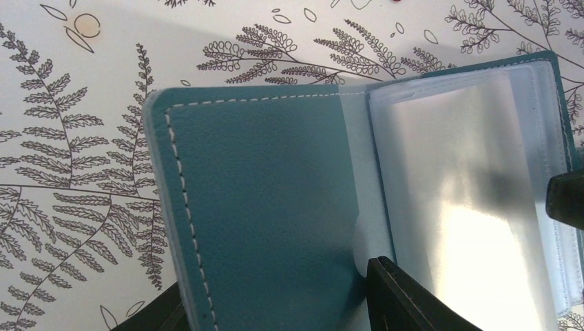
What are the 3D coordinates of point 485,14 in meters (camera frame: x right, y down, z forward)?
(0.076, -0.060, 0.117)

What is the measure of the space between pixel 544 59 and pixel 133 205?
16.6 centimetres

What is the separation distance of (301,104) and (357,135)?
0.027 metres

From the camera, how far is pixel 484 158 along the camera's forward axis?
97 millimetres

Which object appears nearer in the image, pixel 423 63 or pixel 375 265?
pixel 375 265

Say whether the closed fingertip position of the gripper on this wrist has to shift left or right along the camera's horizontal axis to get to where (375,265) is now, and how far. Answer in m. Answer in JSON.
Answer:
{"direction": "right", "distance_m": 0.022}

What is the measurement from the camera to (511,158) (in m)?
0.100

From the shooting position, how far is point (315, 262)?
74 millimetres

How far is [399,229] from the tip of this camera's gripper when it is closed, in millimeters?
37

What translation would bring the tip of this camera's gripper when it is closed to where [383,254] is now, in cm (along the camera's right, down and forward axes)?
(2.8, -0.5, 0.4)

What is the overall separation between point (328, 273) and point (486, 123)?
0.071 m

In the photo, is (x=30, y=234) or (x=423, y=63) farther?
(x=423, y=63)

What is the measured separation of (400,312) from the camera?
6.6 centimetres

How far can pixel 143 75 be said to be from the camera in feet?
0.312

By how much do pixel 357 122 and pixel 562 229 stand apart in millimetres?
97

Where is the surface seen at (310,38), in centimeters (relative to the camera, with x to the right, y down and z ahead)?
(0.6, -4.4, 10.5)

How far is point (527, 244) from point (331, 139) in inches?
3.17

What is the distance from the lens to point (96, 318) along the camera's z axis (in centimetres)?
9.5

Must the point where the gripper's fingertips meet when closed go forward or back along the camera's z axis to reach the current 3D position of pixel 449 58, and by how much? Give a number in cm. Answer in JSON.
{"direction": "forward", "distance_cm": 2.0}

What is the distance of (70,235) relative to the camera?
9.3 centimetres

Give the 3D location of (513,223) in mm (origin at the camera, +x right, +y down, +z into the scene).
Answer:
(75, 20, 100)

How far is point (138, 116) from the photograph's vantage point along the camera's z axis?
0.095 m

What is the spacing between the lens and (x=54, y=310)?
0.303ft
